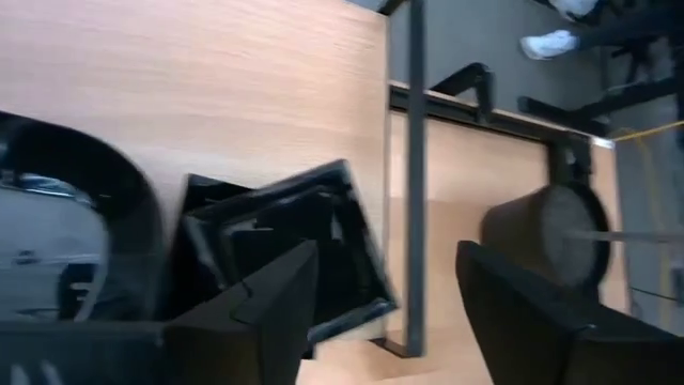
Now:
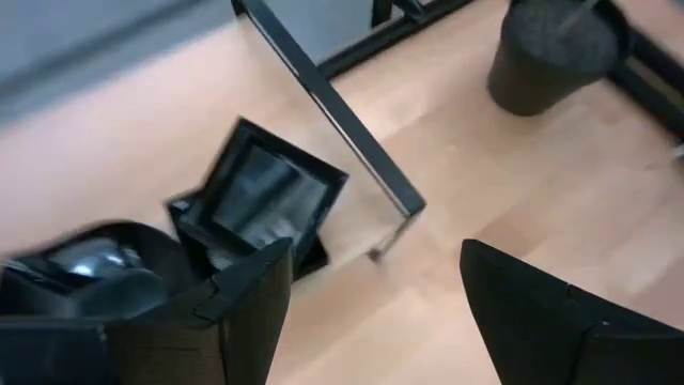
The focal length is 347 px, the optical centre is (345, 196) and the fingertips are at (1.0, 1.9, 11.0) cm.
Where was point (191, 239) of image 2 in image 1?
[190, 244]
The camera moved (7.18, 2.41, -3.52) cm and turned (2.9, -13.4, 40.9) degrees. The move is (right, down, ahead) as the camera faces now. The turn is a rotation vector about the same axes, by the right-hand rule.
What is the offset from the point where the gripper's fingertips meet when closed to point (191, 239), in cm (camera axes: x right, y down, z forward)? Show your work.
Same point in image 1: (190, 244)
Lens distortion: small
Corrected for the turn = (190, 244) rotated by (-2.9, 13.4, -40.9) degrees = (342, 317)
Parallax in x = 342 − 191 = 151 px
Pixels from centre = 342 − 345 = -3 px
Depth = (focal length × move right − pixels from centre × move ahead) ÷ parallax = (347 × 7.18 − (-3) × (-3.52)) ÷ 151 = (2491.46 − 10.56) ÷ 151 = 2480.9 ÷ 151 = 16.4 cm
Right of the camera = (x − centre x) × depth ÷ focal length = (191 − 345) × 16.4 ÷ 347 = -7.3 cm
Down from the camera = (y − centre y) × depth ÷ focal length = (239 − 196) × 16.4 ÷ 347 = 2.0 cm
Offset = (right, down, depth) − fingertips = (-7.3, 2.0, 16.4) − (1.0, 1.9, 11.0) = (-8.3, 0.1, 5.4) cm
Would the fingertips close on that exact spot? no
